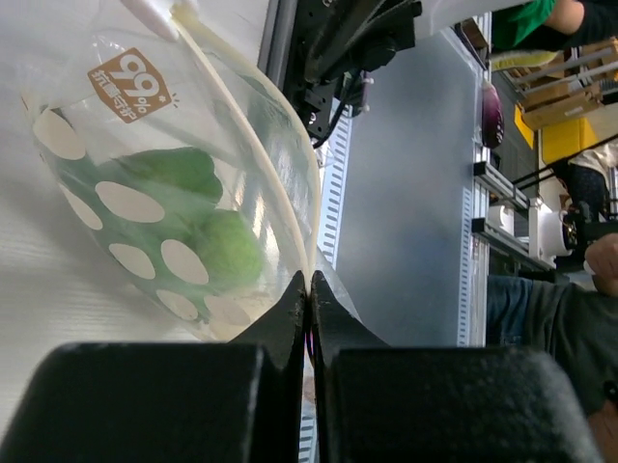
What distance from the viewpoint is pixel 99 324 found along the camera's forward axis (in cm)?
29.0

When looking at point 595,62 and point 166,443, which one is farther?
point 595,62

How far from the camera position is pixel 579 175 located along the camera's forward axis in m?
2.352

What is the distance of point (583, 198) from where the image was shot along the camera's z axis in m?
2.267

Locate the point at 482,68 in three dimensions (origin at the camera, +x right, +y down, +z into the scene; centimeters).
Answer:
(39.7, -38.9, 87.3)

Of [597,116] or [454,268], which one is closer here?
[454,268]

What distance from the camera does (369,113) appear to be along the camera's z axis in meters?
0.551

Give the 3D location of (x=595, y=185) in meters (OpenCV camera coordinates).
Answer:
(1.704, -0.294, 2.248)

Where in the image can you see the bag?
(145, 222)

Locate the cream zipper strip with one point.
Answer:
(248, 128)

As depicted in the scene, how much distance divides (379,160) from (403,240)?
129mm

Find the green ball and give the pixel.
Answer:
[227,249]

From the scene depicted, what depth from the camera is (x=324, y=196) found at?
0.470m

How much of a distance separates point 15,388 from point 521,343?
109.0cm

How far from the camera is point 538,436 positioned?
0.098 ft

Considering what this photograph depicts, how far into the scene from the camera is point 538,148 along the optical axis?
4111 millimetres

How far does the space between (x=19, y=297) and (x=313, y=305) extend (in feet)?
0.827

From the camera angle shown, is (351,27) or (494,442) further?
(351,27)

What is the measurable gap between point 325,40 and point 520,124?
4.093m

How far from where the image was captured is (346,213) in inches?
19.60
